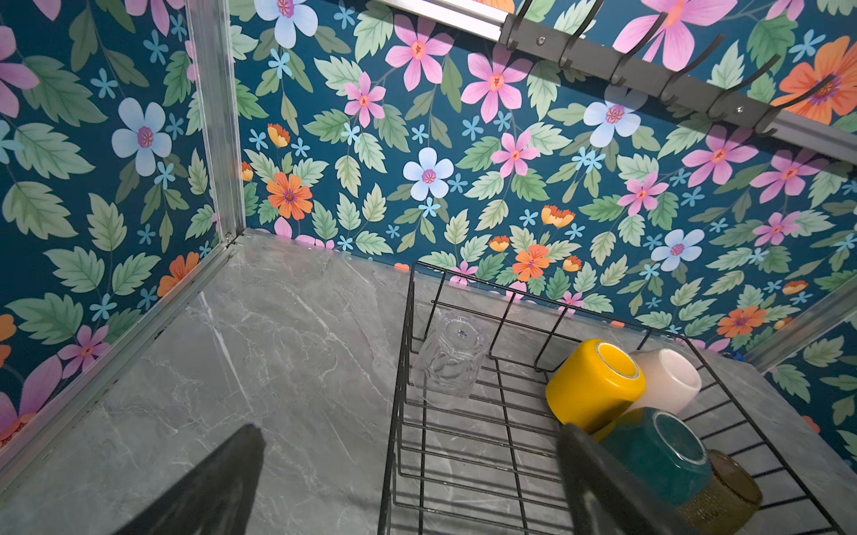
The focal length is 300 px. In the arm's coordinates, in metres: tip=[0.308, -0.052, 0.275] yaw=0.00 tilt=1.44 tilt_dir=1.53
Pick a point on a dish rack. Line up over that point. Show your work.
Dish rack: pixel (471, 471)
Spot straight below the gripper: below the picture
Gap right in the picture ~ 0.145 m
Gap up in the picture ~ 0.115 m
Picture right, in the arm's axes = (cos(yaw), sin(yaw)) = (cos(0.00), sin(0.00)) = (1.000, 0.000)
Picture up, in the arm's axes = (-sin(yaw), cos(yaw)) = (0.000, 1.000)
Move = gap right * picture right + gap up * picture up = 0.145 * (1.000, 0.000) + 0.115 * (0.000, 1.000) = (0.145, 0.115) m
New position = tip + move = (0.308, -0.052) + (0.145, 0.115) = (0.453, 0.063) m
Distance to move = sqrt(0.145**2 + 0.115**2) = 0.185 m
Lined up before moving (within 0.02 m)? 0.185 >= 0.02, so no
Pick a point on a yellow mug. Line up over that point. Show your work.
Yellow mug: pixel (596, 385)
Spot straight below the gripper: below the picture
Gap right in the picture ~ 0.269 m
Gap up in the picture ~ 0.168 m
Picture right, in the arm's axes = (cos(yaw), sin(yaw)) = (cos(0.00), sin(0.00)) = (1.000, 0.000)
Picture up, in the arm's axes = (-sin(yaw), cos(yaw)) = (0.000, 1.000)
Move = gap right * picture right + gap up * picture up = 0.269 * (1.000, 0.000) + 0.168 * (0.000, 1.000) = (0.269, 0.168) m
New position = tip + move = (0.308, -0.052) + (0.269, 0.168) = (0.577, 0.116) m
Distance to move = sqrt(0.269**2 + 0.168**2) = 0.317 m
Lined up before moving (within 0.02 m)? 0.317 >= 0.02, so no
